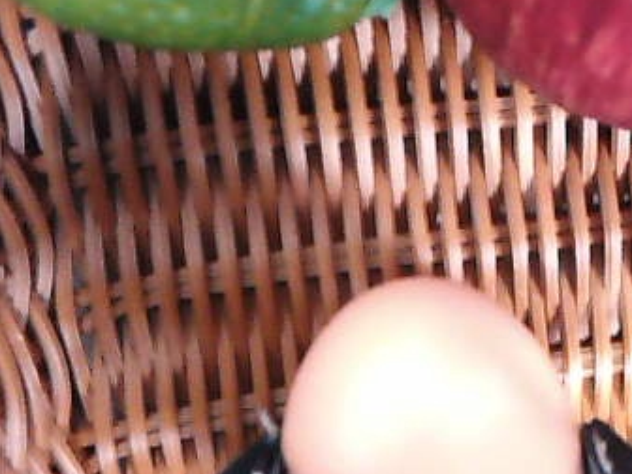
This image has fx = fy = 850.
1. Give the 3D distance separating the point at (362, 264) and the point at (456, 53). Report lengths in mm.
Just about 37 millimetres.
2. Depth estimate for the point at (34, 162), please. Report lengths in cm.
Approximately 14.2 centimetres.
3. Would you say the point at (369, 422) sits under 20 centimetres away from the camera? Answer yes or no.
yes
